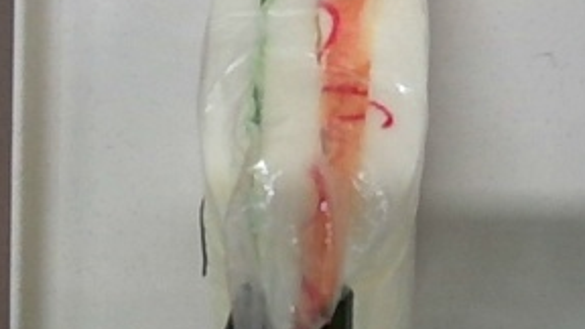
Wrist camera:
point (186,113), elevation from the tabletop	0 inches
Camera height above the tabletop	10 inches
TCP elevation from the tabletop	3 inches
